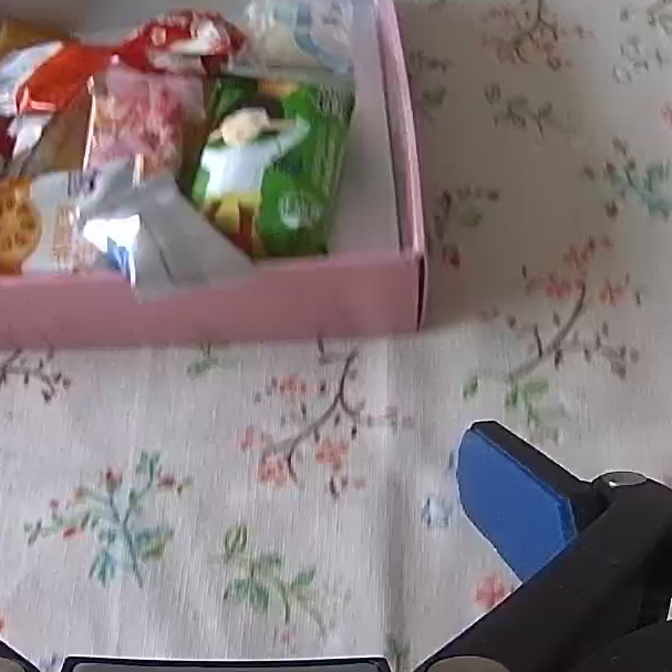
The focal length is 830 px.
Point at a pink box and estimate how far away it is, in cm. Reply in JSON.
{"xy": [365, 289], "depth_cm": 26.0}
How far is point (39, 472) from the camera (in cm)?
27.1
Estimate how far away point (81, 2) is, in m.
0.406
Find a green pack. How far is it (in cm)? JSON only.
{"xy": [272, 154], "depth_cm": 28.2}
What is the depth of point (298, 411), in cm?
26.9
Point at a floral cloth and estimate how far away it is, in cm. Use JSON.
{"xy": [660, 289], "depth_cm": 26.7}
